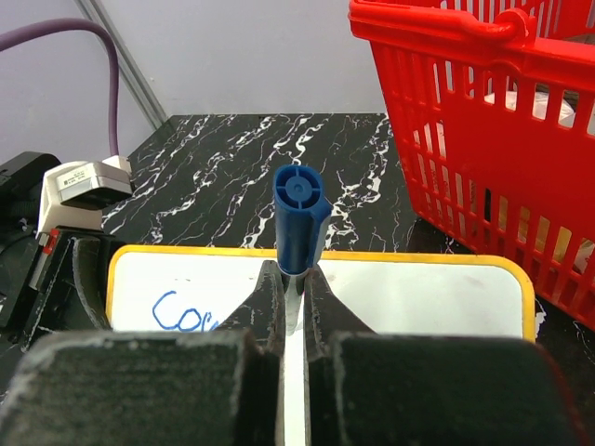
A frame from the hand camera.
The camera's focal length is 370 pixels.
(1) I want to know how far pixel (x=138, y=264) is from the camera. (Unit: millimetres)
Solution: 288 mm
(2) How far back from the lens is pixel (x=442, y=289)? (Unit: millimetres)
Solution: 209 mm
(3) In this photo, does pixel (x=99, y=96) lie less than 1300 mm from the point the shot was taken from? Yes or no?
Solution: yes
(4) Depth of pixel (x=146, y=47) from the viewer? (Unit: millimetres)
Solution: 715 mm
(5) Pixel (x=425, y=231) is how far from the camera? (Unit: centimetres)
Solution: 41.9 cm
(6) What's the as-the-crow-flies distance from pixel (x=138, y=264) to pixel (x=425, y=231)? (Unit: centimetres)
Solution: 30.2 cm
